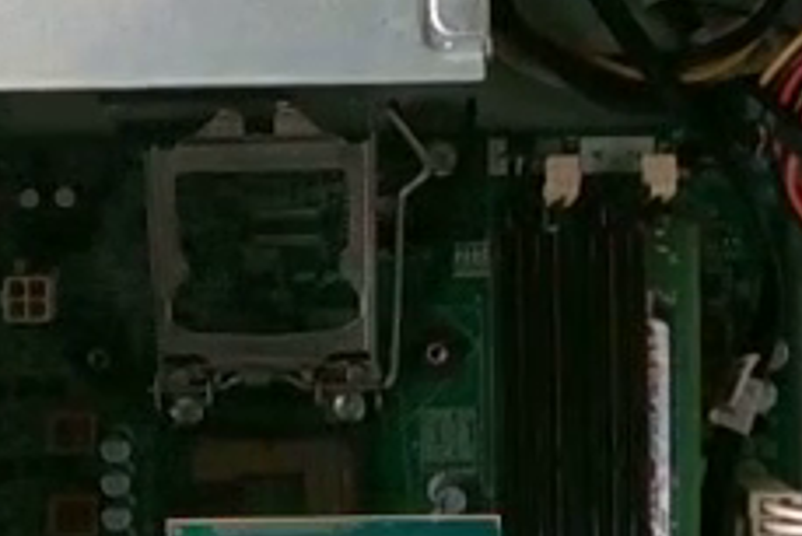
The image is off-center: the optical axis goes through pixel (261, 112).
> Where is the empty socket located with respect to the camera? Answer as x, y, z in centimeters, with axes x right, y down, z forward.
(0.0, 3.5, 30.8)
